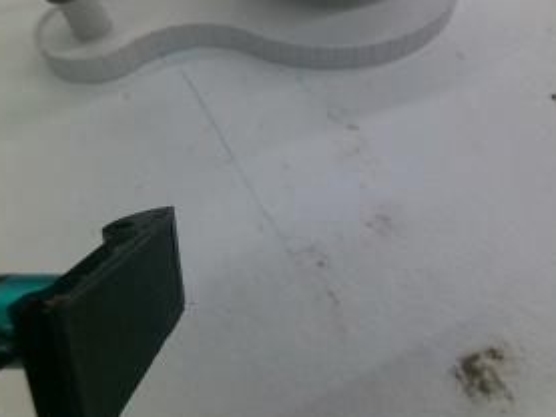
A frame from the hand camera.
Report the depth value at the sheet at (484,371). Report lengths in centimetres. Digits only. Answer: 15.5
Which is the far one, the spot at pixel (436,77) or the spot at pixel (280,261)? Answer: spot at pixel (436,77)
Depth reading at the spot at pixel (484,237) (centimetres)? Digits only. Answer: 18.2
